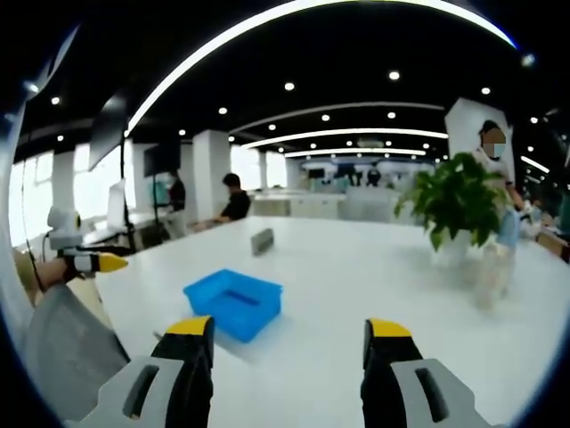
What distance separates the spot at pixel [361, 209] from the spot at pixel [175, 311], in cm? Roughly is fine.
around 165 cm

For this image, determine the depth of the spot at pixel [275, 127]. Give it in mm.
around 4400 mm

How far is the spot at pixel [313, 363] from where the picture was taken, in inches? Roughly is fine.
around 8 in

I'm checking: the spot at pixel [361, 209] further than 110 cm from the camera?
yes

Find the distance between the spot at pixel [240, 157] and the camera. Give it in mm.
around 5233 mm

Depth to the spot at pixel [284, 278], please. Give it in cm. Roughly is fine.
around 47 cm

